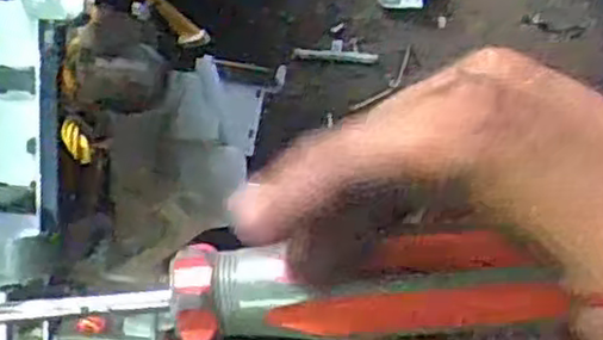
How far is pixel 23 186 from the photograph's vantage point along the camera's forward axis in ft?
0.665

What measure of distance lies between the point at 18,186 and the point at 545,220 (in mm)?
120

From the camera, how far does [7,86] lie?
7.90 inches

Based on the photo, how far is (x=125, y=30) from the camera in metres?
0.311

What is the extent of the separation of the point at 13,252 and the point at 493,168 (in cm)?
10.5

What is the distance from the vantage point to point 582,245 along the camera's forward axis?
0.145 m

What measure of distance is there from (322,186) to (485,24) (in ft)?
1.523

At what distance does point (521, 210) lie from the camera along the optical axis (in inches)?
5.69

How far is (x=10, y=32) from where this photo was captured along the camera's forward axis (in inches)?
7.90

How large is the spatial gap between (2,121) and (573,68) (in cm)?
46.6

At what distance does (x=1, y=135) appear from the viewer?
0.661 feet

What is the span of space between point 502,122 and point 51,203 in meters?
0.106

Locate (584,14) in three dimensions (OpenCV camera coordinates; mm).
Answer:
(182, -101, 594)

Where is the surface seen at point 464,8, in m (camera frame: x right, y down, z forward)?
(0.105, -0.105, 0.587)

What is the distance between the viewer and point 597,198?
0.144m

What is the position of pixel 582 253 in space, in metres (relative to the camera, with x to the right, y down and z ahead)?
(0.044, 0.013, 0.145)

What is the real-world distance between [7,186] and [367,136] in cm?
9.7

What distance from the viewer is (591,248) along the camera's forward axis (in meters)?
0.145
